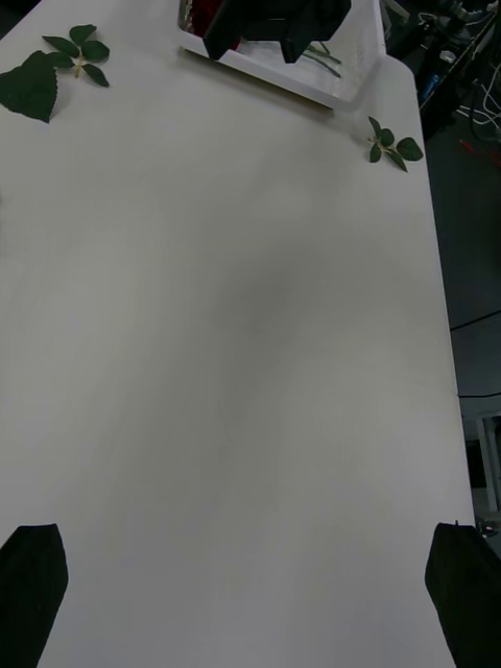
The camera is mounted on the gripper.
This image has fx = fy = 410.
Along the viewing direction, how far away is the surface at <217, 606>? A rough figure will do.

Looks like 0.34 meters.

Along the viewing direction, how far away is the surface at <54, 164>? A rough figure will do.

Looks like 0.50 meters.

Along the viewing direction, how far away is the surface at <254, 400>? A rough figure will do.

Looks like 0.44 meters.

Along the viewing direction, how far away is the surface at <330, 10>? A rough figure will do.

Looks like 0.35 meters.

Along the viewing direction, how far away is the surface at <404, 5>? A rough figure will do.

Looks like 3.10 meters.

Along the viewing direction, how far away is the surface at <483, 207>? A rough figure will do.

Looks like 2.24 meters.

